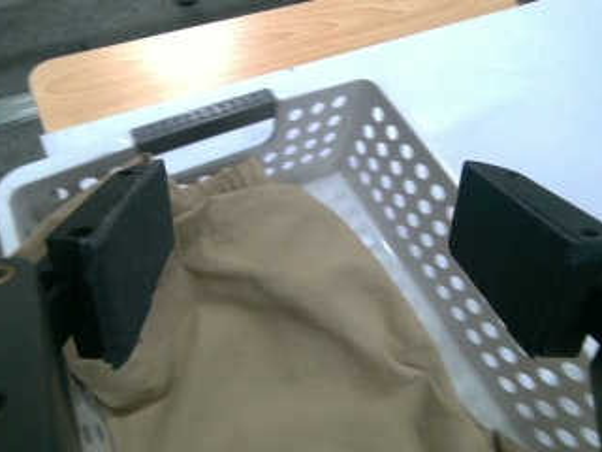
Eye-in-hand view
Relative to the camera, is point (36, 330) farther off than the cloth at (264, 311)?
No

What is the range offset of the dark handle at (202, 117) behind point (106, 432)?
About 4.2 cm

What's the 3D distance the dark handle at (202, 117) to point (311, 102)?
About 6.4 cm

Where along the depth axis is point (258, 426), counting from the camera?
About 18.3 cm

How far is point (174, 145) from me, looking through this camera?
About 20.7 cm

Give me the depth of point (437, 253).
About 24.5 cm

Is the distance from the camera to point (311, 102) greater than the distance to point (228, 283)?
Yes

